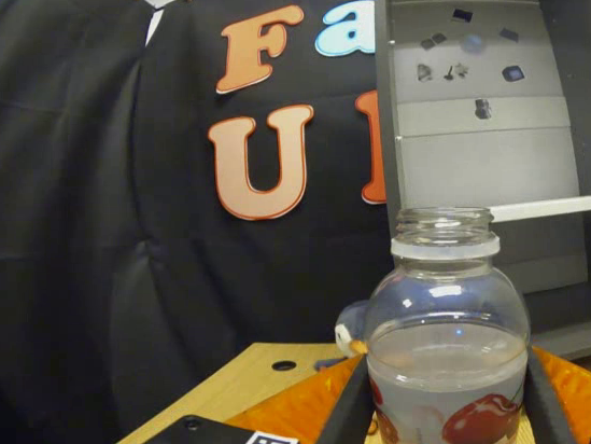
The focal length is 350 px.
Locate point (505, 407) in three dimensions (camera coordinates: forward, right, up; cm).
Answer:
(9.4, 6.6, -8.1)

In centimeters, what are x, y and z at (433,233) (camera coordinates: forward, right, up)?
(10.9, 4.5, -0.5)

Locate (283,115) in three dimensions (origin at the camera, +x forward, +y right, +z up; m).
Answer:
(0.916, -0.049, 0.316)

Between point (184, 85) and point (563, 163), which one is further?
point (184, 85)

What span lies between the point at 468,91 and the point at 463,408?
68.2cm

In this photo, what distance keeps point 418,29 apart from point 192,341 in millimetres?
1122

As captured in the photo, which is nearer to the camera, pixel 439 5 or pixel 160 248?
pixel 439 5

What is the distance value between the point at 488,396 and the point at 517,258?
57.3cm

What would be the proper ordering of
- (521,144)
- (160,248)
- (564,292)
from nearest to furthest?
(564,292), (521,144), (160,248)

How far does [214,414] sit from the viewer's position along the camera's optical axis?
54.6cm

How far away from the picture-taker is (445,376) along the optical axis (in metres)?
0.10

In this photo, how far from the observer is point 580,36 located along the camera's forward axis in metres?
0.38

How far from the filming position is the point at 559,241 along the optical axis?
51.9 centimetres

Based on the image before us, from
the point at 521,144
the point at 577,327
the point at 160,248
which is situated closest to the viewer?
the point at 577,327

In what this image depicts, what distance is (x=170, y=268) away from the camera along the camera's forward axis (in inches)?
39.86

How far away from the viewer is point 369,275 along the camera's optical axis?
0.85 metres

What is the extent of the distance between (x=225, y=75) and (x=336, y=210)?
59.0 cm

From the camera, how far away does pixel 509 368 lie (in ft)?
0.31

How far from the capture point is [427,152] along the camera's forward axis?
616 mm

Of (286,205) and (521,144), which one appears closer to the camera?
(521,144)

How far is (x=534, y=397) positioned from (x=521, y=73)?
0.73 m

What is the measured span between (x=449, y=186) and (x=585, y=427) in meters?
0.61

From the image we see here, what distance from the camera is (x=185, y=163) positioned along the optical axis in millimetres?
1041
